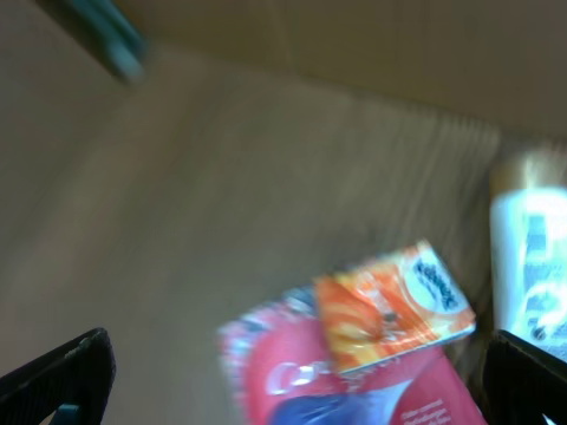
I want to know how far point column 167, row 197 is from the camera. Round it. Depth: 0.36m.
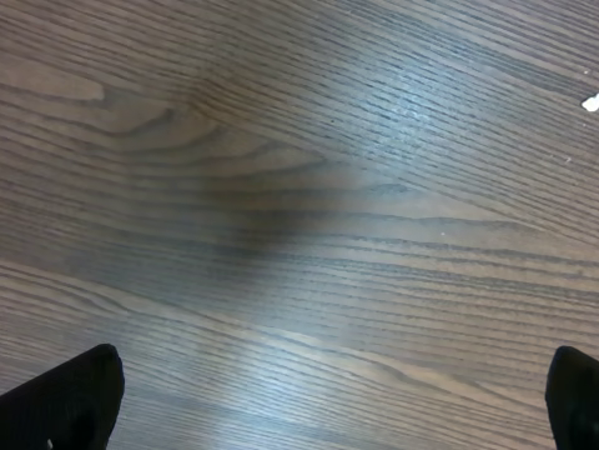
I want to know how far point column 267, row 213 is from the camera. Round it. Depth: 0.26m.
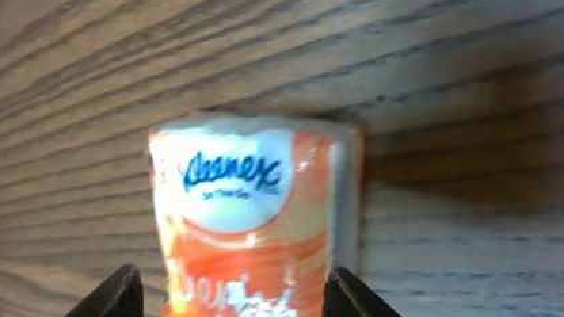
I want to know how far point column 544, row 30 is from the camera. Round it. Depth: 0.10m.
